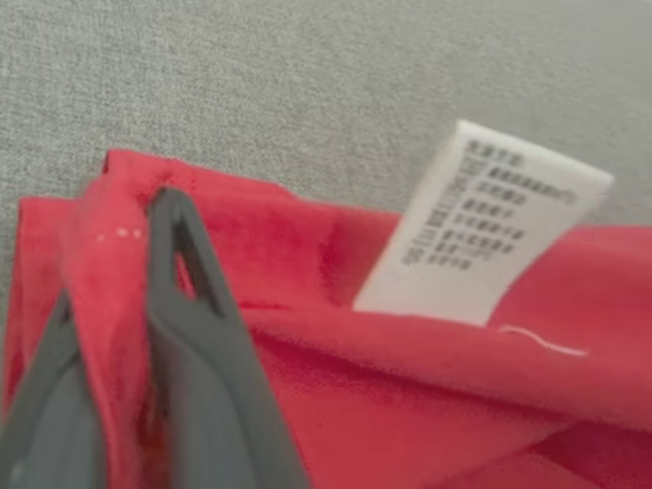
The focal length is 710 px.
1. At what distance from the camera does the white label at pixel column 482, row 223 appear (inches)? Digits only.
4.5
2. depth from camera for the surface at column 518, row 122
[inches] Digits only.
10.5
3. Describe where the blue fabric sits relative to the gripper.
The fabric is red, not blue, and part of it is between the gripper's fingers.
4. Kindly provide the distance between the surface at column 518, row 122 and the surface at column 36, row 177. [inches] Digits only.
7.1
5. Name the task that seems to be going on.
Grasping or folding a cloth item
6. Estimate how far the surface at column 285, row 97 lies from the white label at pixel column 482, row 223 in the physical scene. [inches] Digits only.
4.1
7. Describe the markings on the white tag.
Lines of small, dark printed characters
